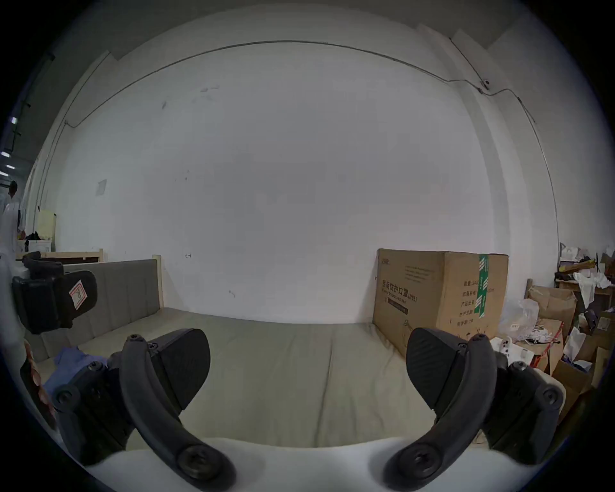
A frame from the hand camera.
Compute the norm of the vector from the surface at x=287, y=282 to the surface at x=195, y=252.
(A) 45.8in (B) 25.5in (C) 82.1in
B
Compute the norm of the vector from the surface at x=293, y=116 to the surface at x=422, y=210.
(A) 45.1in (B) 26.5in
A
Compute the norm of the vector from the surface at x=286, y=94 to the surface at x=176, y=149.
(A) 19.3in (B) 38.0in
B
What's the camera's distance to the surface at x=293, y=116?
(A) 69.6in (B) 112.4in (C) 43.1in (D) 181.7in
C
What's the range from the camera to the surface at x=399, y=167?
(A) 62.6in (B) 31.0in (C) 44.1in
C
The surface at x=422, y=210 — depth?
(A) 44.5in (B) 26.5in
A
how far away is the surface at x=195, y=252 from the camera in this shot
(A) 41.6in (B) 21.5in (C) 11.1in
A
